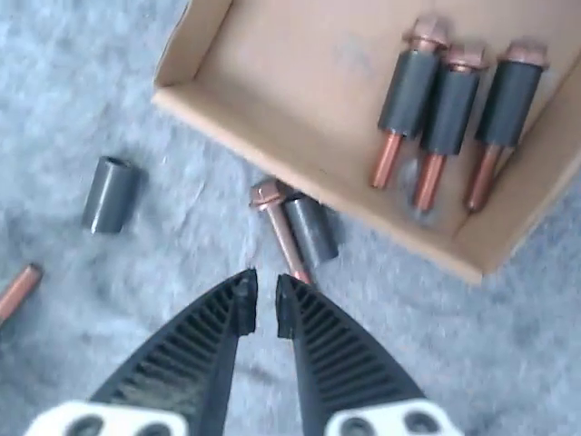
(1) Depth of point x=73, y=359 from the viewer? Give it in cm. Roughly is fine. Number only.
Solution: 22
(2) Depth to point x=486, y=216, please. Give it in cm. Roughly is fine. Number only.
Solution: 20
(3) which is deeper point x=215, y=106 or point x=388, y=294
Solution: point x=388, y=294
(4) which of point x=165, y=340 and point x=26, y=129 does the camera see from farther away
Solution: point x=26, y=129
(5) Judging from the image, how far is point x=215, y=106 from point x=388, y=294? Give it in cm. Roughly is fine. Number only.
Solution: 13
(6) Distance from camera to point x=22, y=338: does it exceed 50 cm? Yes or no?
Solution: No
(7) Find the distance between point x=486, y=216 and point x=26, y=129. Give it in cm. Roughly is fine. Number only.
Solution: 23
